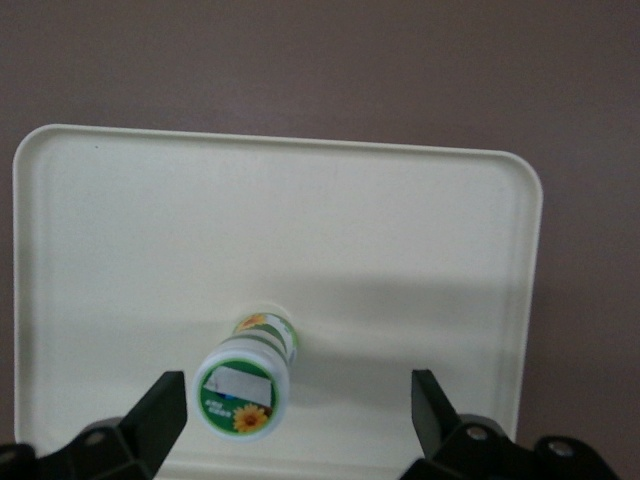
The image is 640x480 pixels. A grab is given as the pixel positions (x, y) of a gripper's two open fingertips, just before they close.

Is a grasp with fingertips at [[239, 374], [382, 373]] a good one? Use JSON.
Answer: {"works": false, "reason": "finger_hits_object"}

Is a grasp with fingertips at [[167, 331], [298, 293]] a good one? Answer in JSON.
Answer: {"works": false, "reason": "slips"}

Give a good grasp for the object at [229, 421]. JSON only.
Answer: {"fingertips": [[193, 346], [306, 399]]}

